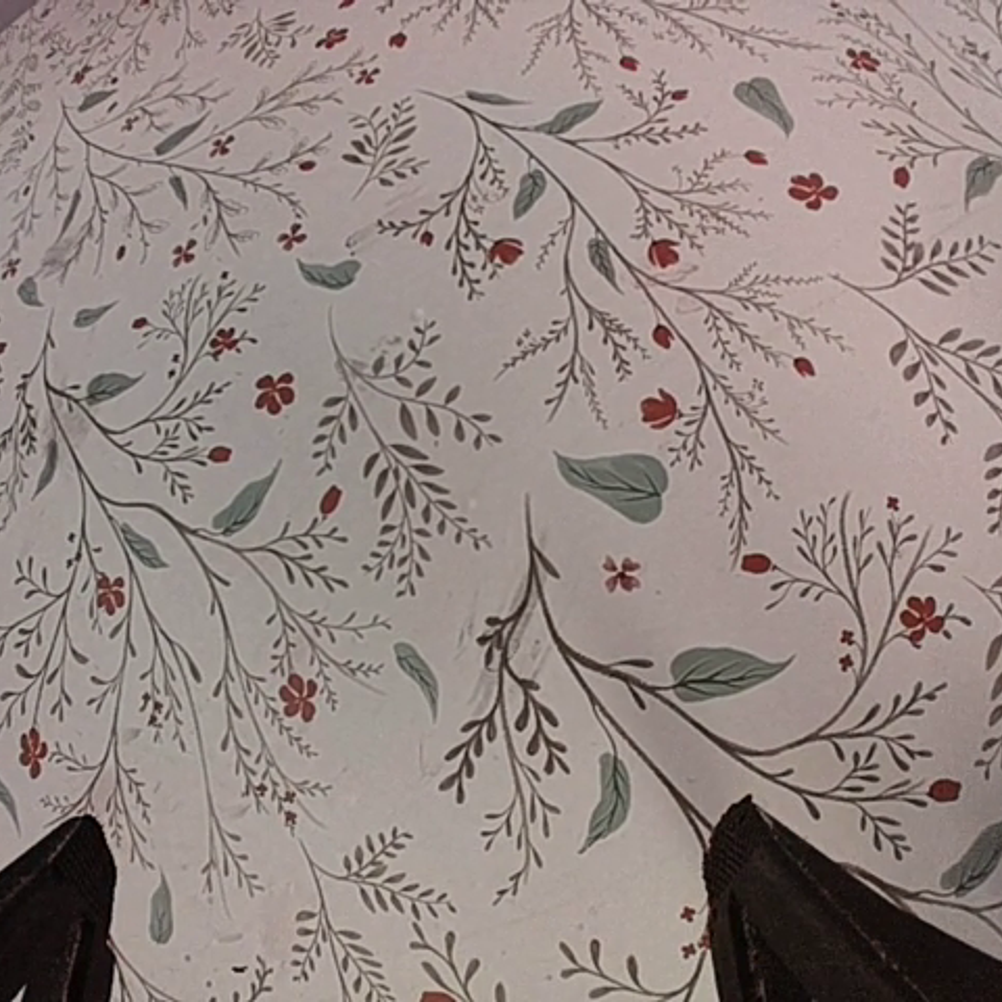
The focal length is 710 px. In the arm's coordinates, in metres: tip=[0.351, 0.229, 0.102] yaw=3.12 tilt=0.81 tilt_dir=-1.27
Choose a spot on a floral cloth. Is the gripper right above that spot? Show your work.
Floral cloth: at (447, 447)
Where the gripper would land: (525, 793)
Gap right in the picture ≈ -0.018 m
Gap up in the picture ≈ 0.103 m
Picture right, in the arm's axes = (cos(yaw), sin(yaw)) = (cos(3.12), sin(3.12)) = (-1.000, 0.022)
Picture up, in the arm's axes = (-sin(yaw), cos(yaw)) = (-0.022, -1.000)
Move = gap right × picture right + gap up × picture up = -0.018 × (-1.000, 0.022) + 0.103 × (-0.022, -1.000) = (0.016, -0.103) m
New position = tip + move = (0.351, 0.229) + (0.016, -0.103) = (0.367, 0.126) m
Length of the move = √(0.016² + (-0.103)²) = 0.104 m
Lined up (within 0.02 m)? 0.104 ≥ 0.02, so no
